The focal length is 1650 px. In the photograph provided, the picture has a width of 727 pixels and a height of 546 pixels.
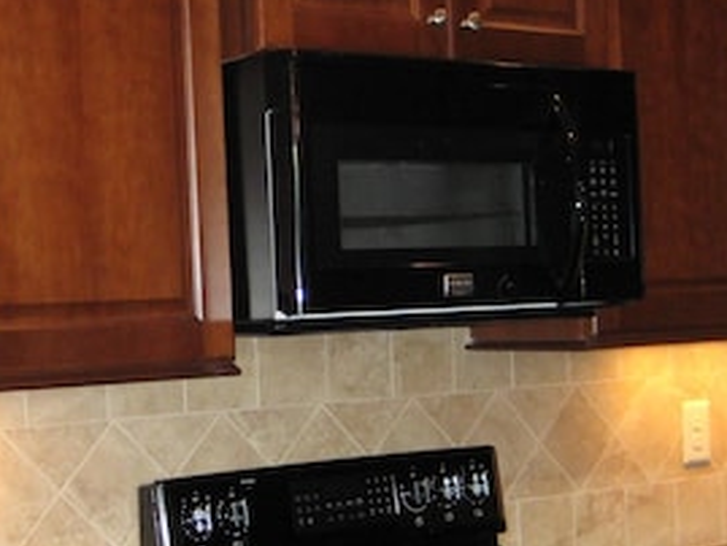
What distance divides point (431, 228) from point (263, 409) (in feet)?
1.57

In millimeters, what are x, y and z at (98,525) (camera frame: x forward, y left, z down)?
(2457, 397, 380)

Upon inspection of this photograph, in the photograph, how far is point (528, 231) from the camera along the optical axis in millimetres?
2512

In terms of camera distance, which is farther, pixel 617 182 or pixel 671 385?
pixel 671 385

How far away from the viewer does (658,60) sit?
2913 mm

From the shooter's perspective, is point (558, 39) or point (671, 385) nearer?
point (558, 39)

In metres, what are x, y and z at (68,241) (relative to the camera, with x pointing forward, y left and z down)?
(2.11, 0.38, -0.04)

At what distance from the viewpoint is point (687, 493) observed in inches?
131

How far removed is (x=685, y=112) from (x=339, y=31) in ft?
2.81

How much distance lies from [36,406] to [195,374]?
0.30 metres

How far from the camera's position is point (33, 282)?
2075 millimetres

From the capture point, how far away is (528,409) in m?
3.06

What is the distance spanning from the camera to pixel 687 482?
10.9 feet

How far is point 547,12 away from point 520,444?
85 cm

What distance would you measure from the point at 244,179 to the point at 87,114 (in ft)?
0.83

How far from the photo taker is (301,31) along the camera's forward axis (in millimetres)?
2294

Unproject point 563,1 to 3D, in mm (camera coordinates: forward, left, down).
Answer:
(2595, -305, -418)

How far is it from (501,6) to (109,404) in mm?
839

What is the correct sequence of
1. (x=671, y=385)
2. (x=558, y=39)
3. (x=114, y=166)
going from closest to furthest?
(x=114, y=166) < (x=558, y=39) < (x=671, y=385)

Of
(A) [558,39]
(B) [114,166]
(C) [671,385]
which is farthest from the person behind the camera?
(C) [671,385]

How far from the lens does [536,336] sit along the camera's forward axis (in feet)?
9.52

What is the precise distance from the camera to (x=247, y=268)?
7.48 feet

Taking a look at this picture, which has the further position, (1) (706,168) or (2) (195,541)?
(1) (706,168)
